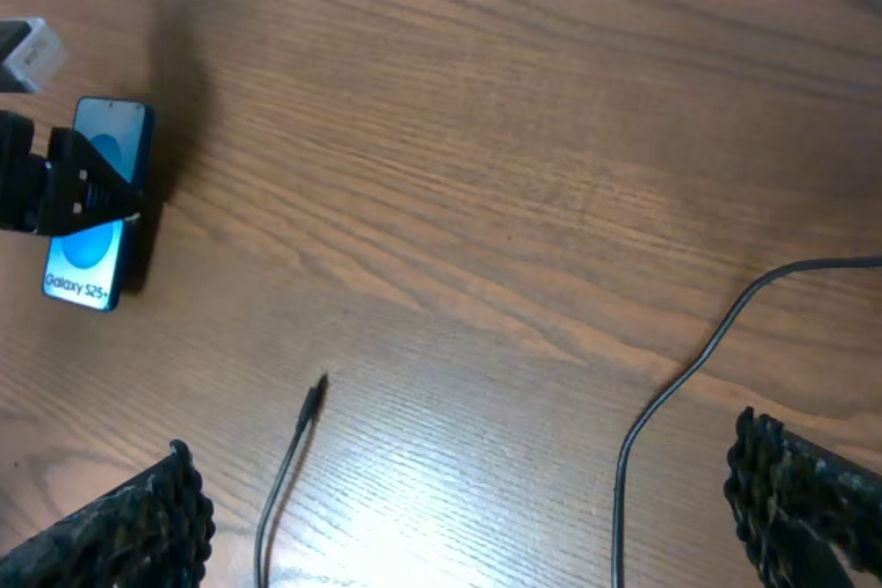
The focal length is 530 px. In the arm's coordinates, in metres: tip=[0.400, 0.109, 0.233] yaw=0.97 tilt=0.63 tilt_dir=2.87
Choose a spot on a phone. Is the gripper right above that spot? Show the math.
Phone: at (84, 275)
Spot straight below the gripper: (542, 409)
Error right in the image ≈ -0.331 m
Error up in the image ≈ 0.093 m
Image right, in the arm's axes = (cos(yaw), sin(yaw)) = (cos(0.97), sin(0.97)) = (0.565, 0.825)
Image up, in the arm's axes = (-sin(yaw), cos(yaw)) = (-0.825, 0.565)
Move = error right · image right + error up · image up = -0.331 · (0.565, 0.825) + 0.093 · (-0.825, 0.565) = (-0.264, -0.221) m
New position = tip + move = (0.400, 0.109) + (-0.264, -0.221) = (0.136, -0.112) m
Distance to move = √((-0.264)² + (-0.221)²) = 0.344 m
Lined up (within 0.02 m)? 0.344 ≥ 0.02, so no
